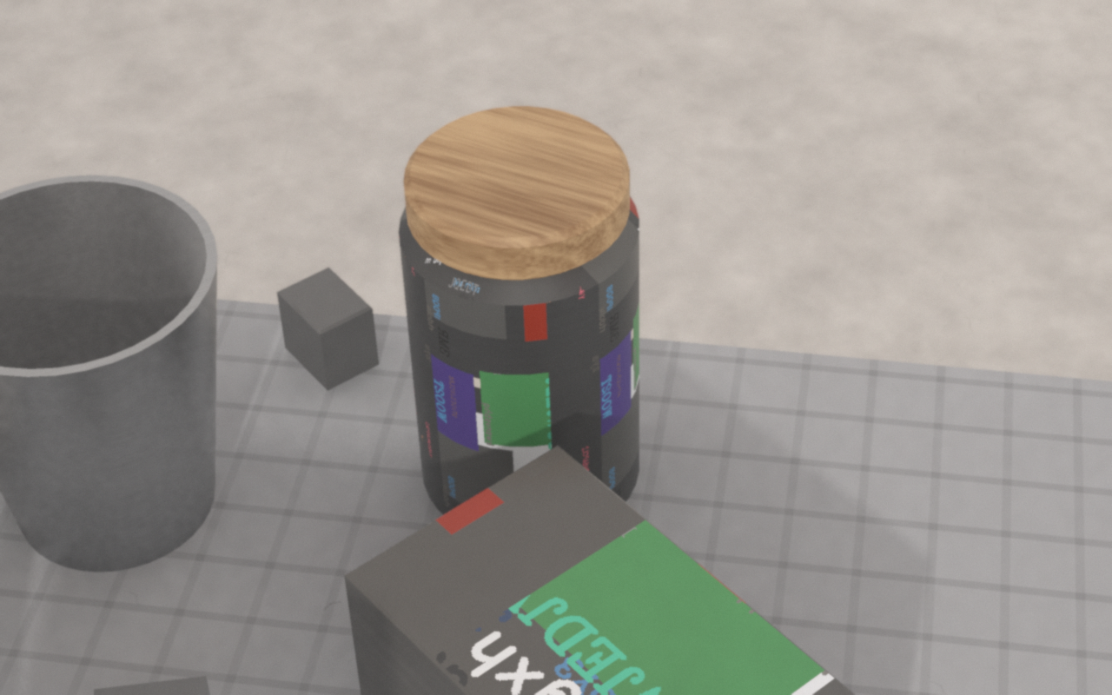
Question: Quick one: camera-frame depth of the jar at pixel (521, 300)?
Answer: Approximately 58.3 centimetres

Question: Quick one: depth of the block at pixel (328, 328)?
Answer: Approximately 69.2 centimetres

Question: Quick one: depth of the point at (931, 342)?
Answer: Approximately 164.8 centimetres

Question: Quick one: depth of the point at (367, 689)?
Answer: Approximately 57.6 centimetres

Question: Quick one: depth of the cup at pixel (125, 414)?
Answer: Approximately 60.0 centimetres

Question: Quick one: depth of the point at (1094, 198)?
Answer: Approximately 177.0 centimetres

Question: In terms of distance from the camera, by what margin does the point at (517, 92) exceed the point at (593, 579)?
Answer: Approximately 135.5 centimetres

